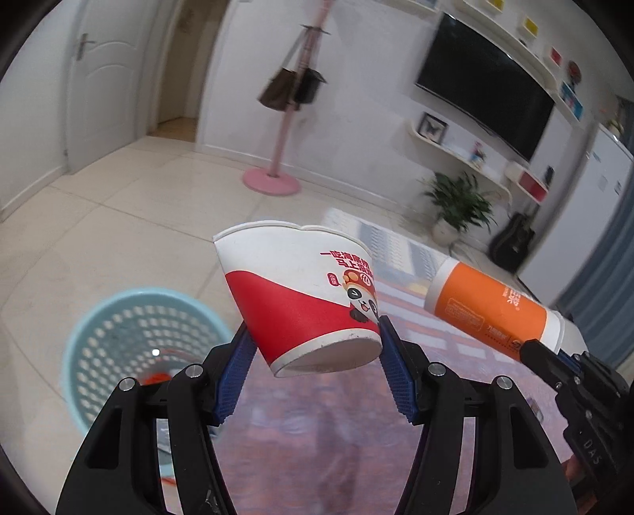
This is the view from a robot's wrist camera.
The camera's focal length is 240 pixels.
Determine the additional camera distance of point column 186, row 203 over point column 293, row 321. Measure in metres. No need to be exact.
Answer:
1.0 metres
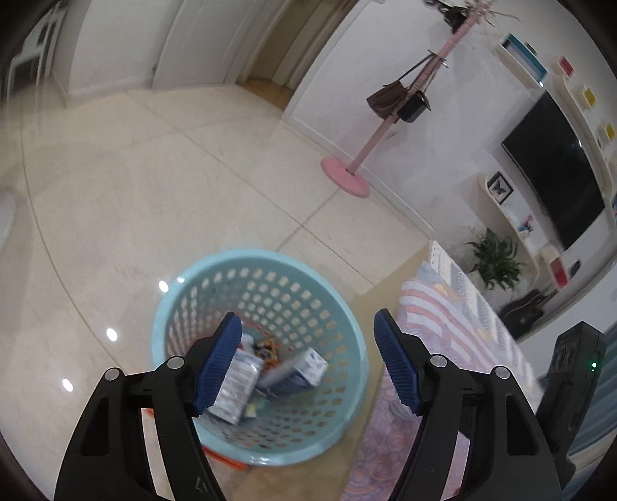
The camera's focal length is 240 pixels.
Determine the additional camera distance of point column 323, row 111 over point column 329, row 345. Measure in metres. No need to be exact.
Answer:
1.1 metres
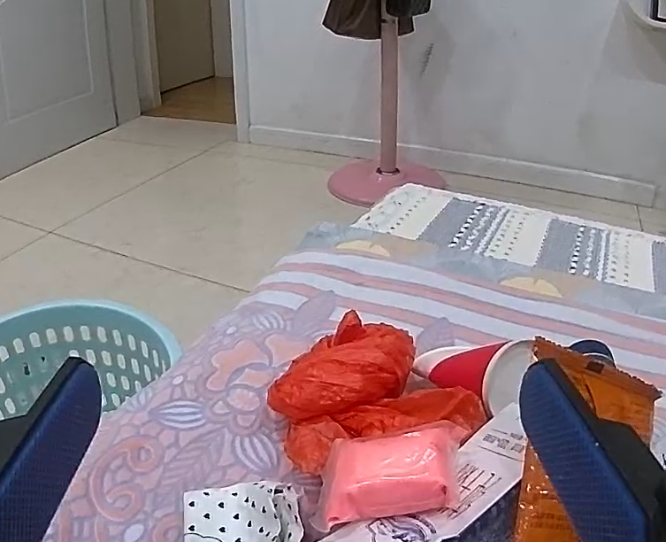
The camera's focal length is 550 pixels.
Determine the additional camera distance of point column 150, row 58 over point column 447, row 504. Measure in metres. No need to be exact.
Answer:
2.3 metres
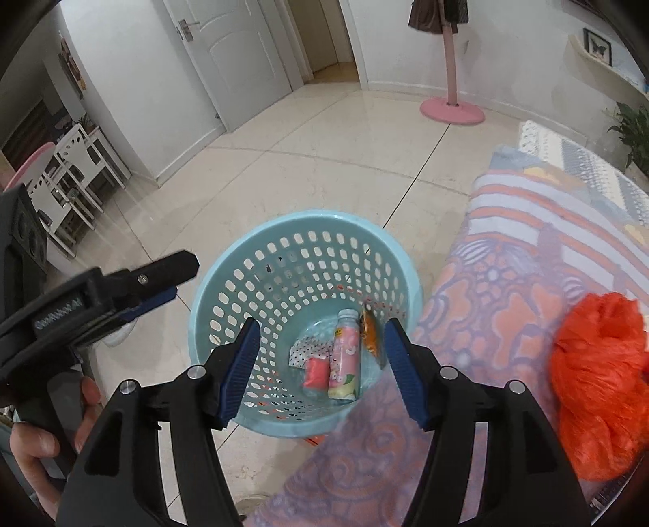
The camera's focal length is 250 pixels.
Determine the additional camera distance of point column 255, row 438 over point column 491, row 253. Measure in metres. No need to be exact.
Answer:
0.3 metres
